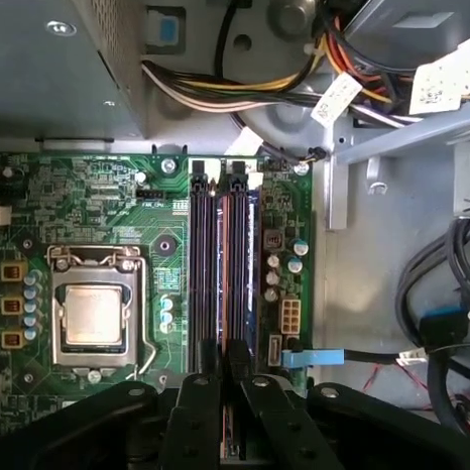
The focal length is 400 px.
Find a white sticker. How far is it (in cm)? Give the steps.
Location: (344, 89)
Endpoints: (325, 92), (345, 108)
Apparent size = sqrt((345 - 325)**2 + (108 - 92)**2) = 26 px
Physical size ~ 1.2 cm
Depth = focal length * physical size / apparent size = 400 * 1.2 / 26 = 18.5 cm
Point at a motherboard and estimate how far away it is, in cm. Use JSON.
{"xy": [36, 280], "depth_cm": 21.2}
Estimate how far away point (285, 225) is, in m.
0.218
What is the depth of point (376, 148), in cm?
17.2
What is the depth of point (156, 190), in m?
0.212
